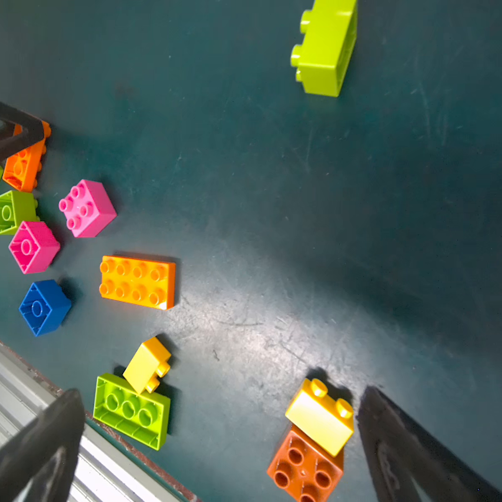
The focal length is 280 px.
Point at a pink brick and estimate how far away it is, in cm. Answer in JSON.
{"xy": [87, 208], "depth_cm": 21.9}
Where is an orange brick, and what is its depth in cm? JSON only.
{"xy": [305, 471], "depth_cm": 15.8}
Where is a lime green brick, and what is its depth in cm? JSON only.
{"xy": [131, 412], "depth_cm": 22.2}
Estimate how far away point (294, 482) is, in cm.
16.0
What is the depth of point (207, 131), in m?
0.202
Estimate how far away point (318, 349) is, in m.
0.171
